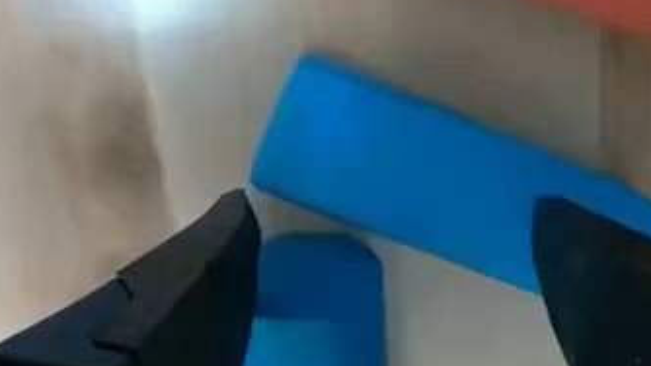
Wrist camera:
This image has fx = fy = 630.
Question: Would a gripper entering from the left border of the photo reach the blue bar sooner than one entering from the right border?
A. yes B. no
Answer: B

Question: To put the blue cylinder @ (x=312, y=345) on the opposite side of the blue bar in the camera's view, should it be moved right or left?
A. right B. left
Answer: A

